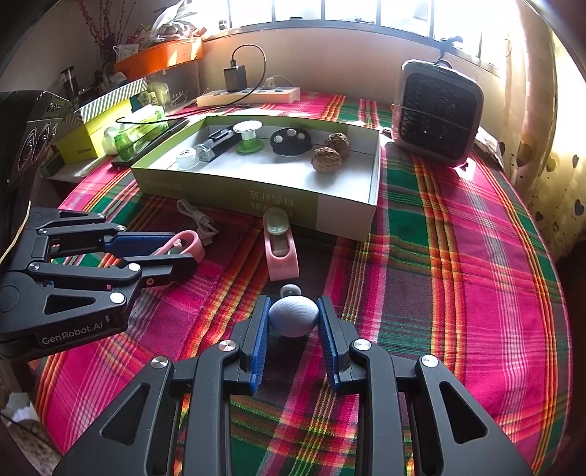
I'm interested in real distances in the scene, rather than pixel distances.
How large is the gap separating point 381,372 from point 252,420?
7.2cm

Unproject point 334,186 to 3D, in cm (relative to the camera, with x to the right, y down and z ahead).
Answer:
(4.0, -5.4, 20.1)

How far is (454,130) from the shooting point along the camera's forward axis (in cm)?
19.3

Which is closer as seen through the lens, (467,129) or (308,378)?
(308,378)

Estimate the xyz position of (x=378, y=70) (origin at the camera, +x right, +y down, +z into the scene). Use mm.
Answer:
(216, -436, 403)

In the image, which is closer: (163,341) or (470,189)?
(163,341)

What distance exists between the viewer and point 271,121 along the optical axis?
25.2 cm

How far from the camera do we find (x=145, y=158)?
20.0 centimetres

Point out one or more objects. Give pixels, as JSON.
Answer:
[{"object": "small white disc", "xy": [290, 291]}]

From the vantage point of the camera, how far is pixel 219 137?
0.788 ft

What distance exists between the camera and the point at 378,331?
0.118 m

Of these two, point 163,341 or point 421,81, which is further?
point 421,81

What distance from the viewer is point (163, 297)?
13.4 cm

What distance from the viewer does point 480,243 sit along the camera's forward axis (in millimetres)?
155

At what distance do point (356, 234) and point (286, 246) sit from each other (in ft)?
0.172

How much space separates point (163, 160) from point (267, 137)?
13.7cm

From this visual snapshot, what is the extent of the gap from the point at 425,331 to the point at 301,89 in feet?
2.033

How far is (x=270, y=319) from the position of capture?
0.108 metres
